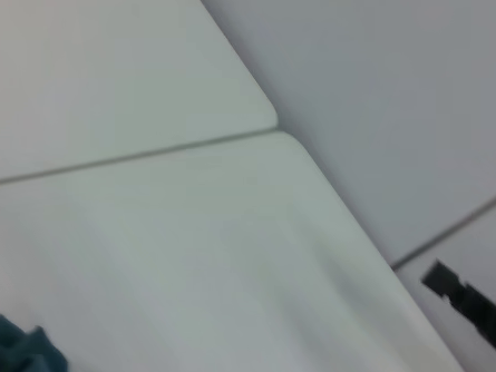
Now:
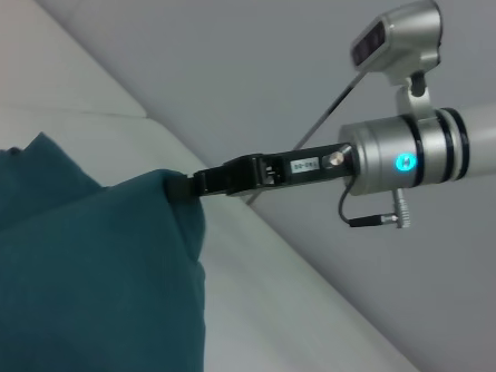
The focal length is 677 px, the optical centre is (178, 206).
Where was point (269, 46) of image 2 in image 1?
[465, 61]
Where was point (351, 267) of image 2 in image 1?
out of view
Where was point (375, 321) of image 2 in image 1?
out of view
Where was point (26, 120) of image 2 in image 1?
[67, 202]
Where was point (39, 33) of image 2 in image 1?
[147, 8]
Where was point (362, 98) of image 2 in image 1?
out of view
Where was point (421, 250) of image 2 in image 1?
out of view
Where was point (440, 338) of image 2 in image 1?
out of view
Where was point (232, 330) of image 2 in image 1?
out of view
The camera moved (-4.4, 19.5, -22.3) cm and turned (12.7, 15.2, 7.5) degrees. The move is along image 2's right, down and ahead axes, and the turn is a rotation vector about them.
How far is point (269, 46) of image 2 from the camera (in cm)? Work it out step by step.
Match in image 1: (465, 61)
Lens distortion: small
With the camera's turn undone = (465, 61) rotated by (-12.7, -15.2, -7.5) degrees = (256, 197)
Shift in y = 197 - 46 = 151 px
Pixels from centre = 197 - 206 = -9 px
Depth = (focal length * move down - pixels from centre * move ahead) / shift = (677 * 19.5 - (-9) * (-22.3)) / 151 = (13201.5 - 200.7) / 151 = 13000.8 / 151 = 86.1 cm
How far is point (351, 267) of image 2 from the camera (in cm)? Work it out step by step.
Match in image 1: out of view, so can't triangulate
Estimated depth: about 84.4 cm
